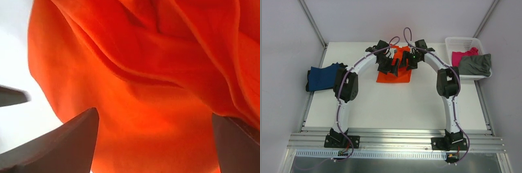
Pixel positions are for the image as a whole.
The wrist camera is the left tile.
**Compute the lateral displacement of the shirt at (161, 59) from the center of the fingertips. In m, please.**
0.005 meters to the right to line up with the shirt at (161, 59).

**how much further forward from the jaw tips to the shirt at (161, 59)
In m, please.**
Roughly 0.030 meters.

